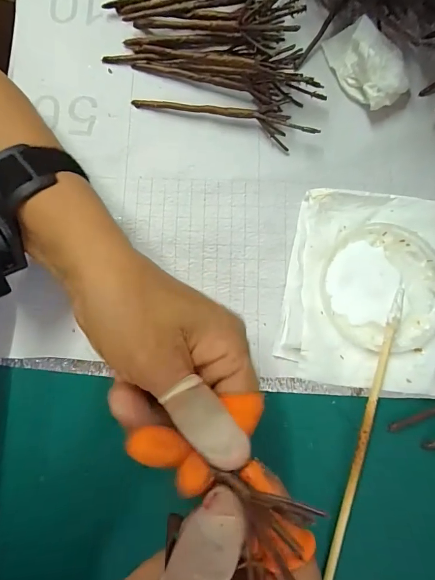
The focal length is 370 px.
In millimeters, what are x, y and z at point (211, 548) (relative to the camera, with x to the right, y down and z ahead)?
(-2, 95, 145)

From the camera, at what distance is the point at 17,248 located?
21.6 centimetres

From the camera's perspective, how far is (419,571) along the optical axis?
266 millimetres

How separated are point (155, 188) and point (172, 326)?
0.479ft

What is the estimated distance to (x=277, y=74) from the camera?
26.9 centimetres

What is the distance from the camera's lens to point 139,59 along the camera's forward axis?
0.28 metres

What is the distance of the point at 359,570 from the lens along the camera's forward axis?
272 millimetres

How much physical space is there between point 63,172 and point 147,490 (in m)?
0.22

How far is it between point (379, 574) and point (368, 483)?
0.06m

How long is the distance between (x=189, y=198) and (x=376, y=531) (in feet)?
0.90

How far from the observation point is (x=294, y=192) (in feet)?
0.89

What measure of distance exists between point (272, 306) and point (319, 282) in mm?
38

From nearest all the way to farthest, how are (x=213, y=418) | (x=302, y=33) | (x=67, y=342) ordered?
(x=213, y=418) < (x=67, y=342) < (x=302, y=33)

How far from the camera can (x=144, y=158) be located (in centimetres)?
27.8

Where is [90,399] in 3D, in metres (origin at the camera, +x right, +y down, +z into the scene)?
(-0.095, 0.081, 0.285)

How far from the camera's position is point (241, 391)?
0.584 ft

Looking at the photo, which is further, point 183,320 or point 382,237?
point 382,237

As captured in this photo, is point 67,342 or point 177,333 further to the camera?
point 67,342

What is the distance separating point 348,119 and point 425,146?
0.06 metres

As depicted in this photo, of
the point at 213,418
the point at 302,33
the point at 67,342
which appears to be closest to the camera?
the point at 213,418

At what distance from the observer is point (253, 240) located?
27.1 cm

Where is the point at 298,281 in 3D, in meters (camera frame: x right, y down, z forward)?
(0.058, -0.008, 0.263)

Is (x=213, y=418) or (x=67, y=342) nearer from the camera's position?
(x=213, y=418)
